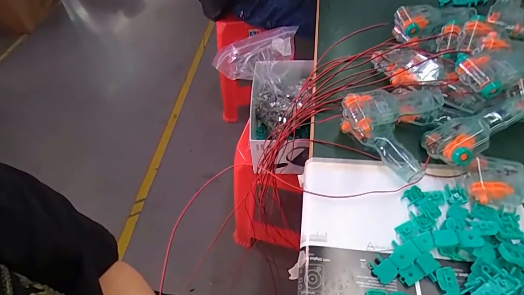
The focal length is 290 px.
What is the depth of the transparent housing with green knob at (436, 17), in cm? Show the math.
Edges: (394, 19), (476, 13)
Physical size ≈ 14.2 cm
Size in pixels = √((476 − 394)² + (19 − 13)²) = 82 px
Distance = focal length × physical size / size in pixels = 290 × 14.2 / 82 = 50.2 cm
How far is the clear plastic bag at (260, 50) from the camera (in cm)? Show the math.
Edges: (212, 64), (296, 32)
Physical size ≈ 19.8 cm
Size in pixels = √((296 − 212)² + (64 − 32)²) = 90 px
Distance = focal length × physical size / size in pixels = 290 × 19.8 / 90 = 63.8 cm
